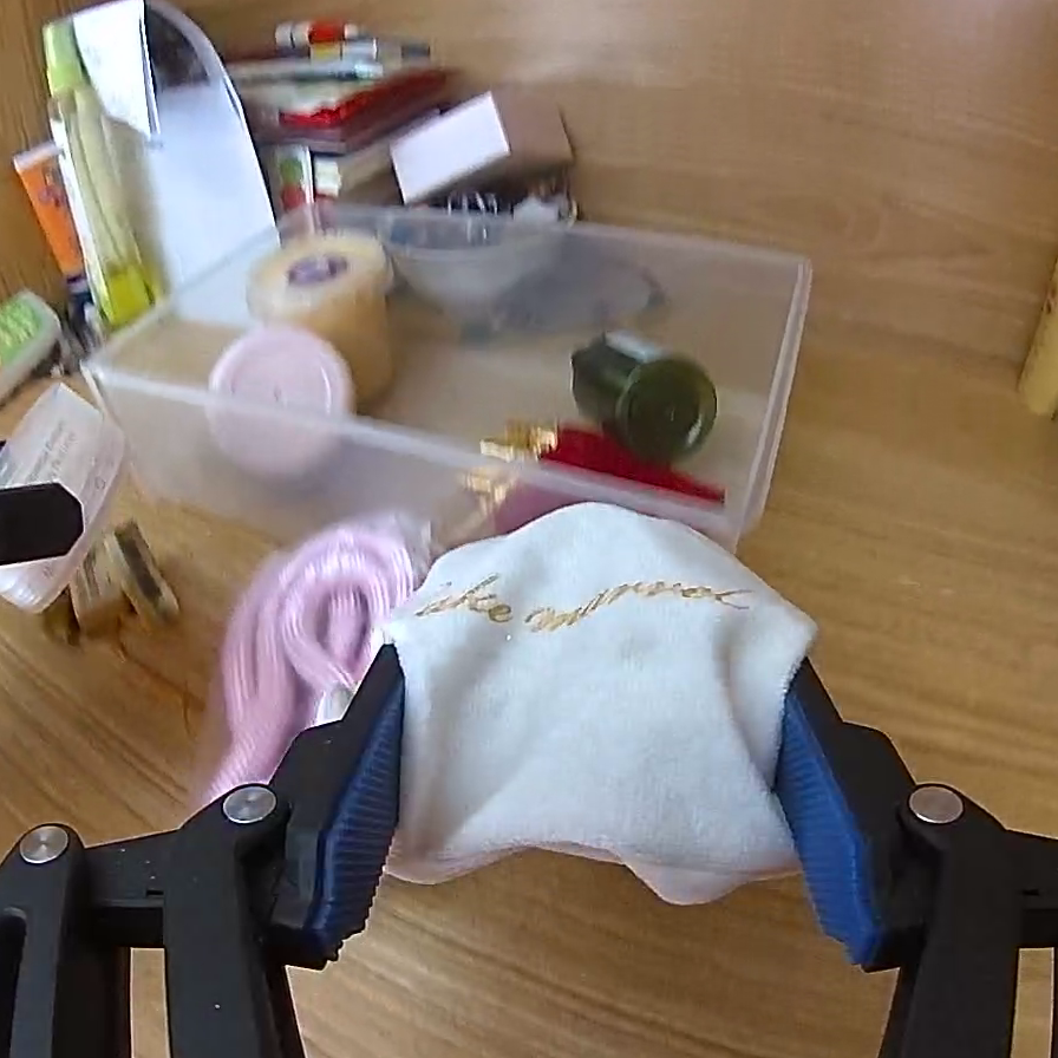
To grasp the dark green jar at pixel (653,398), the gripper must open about 4 centimetres.
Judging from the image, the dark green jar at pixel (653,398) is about 6 centimetres long.
